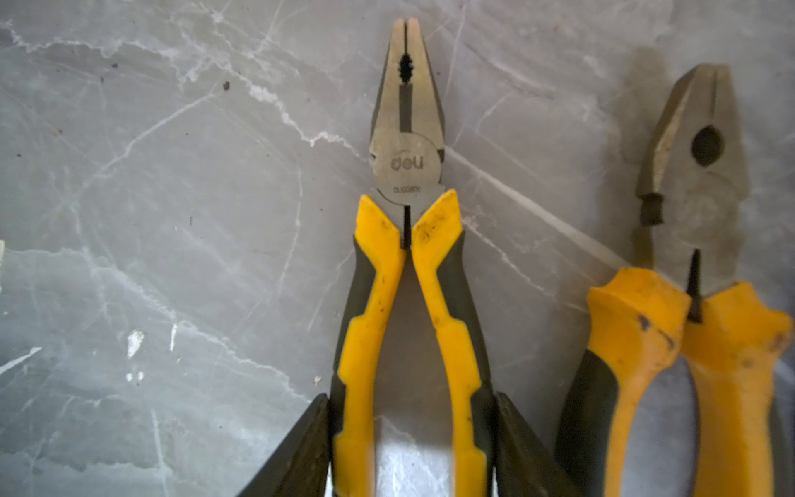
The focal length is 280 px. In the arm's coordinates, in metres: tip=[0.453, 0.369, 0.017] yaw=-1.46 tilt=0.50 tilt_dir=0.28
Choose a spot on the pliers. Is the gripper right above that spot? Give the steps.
Pliers: at (675, 304)
Going straight down, the gripper lands at: (408, 400)
Error right in the image ≈ 0.076 m
Error up in the image ≈ 0.037 m
Image right, in the arm's axes = (cos(yaw), sin(yaw)) = (cos(-1.46), sin(-1.46)) = (0.111, -0.994)
Image up, in the arm's axes = (-sin(yaw), cos(yaw)) = (0.994, 0.111)
Move = error right × image right + error up × image up = 0.076 × (0.111, -0.994) + 0.037 × (0.994, 0.111) = (0.045, -0.071) m
Goal = tip + move = (0.453, 0.369) + (0.045, -0.071) = (0.498, 0.298) m
Length of the move = √(0.045² + (-0.071)²) = 0.084 m
Lined up (within 0.02 m)? 0.084 ≥ 0.02, so no
